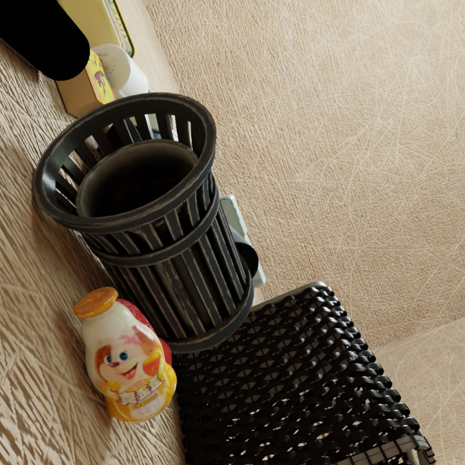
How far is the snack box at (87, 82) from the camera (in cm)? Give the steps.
Endpoints: (90, 52), (114, 100)
Actual span ~ 6.9 cm
Span in the image = sqrt((114 - 90)**2 + (100 - 52)**2) = 54 px
Focal length ~ 590 px
Distance = focal length * actual span / span in the image = 590 * 6.9 / 54 = 75.4 cm
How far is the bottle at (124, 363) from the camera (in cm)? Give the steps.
Endpoints: (87, 293), (158, 414)
Actual span ~ 11.3 cm
Span in the image = sqrt((158 - 87)**2 + (414 - 293)**2) = 140 px
Distance = focal length * actual span / span in the image = 590 * 11.3 / 140 = 47.6 cm
